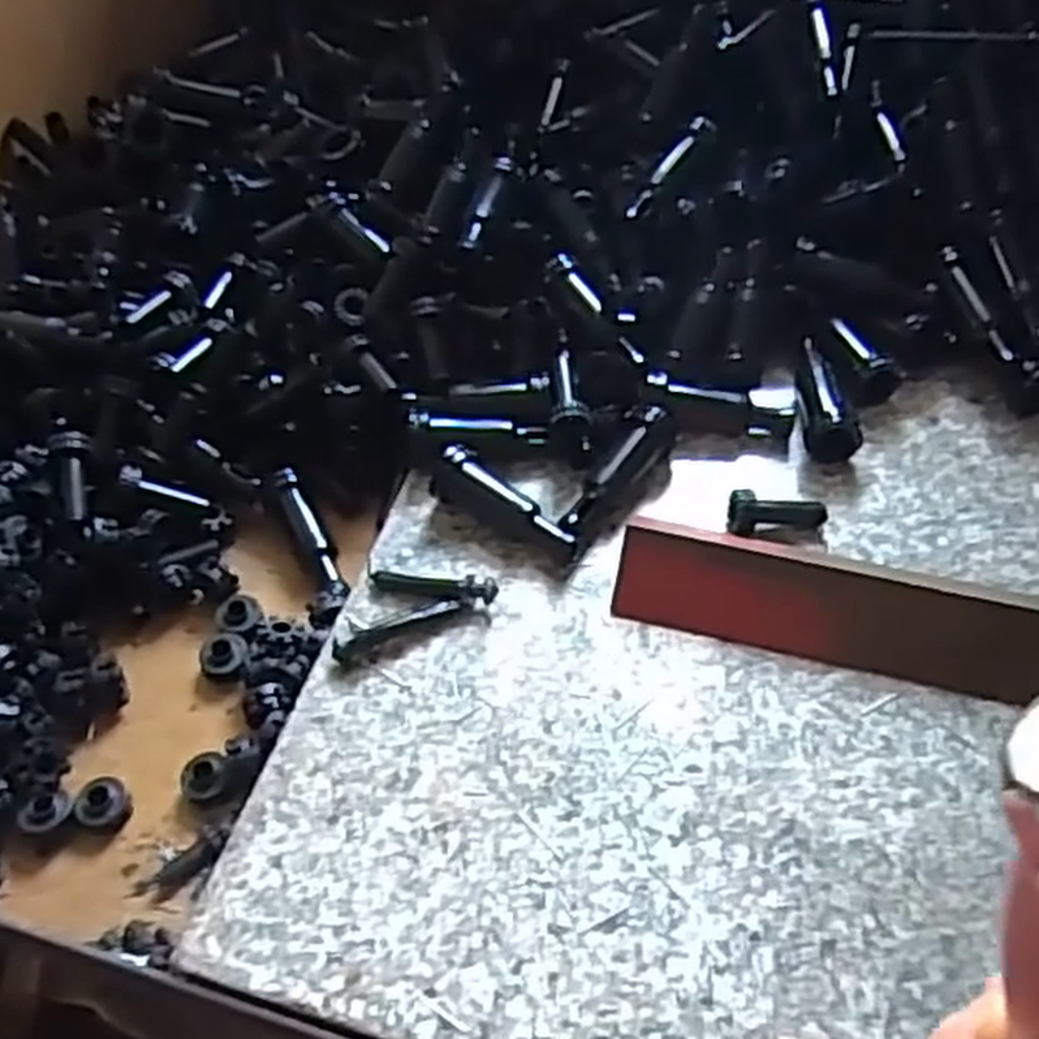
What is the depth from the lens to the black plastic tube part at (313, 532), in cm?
44.7
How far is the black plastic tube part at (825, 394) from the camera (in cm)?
46.2
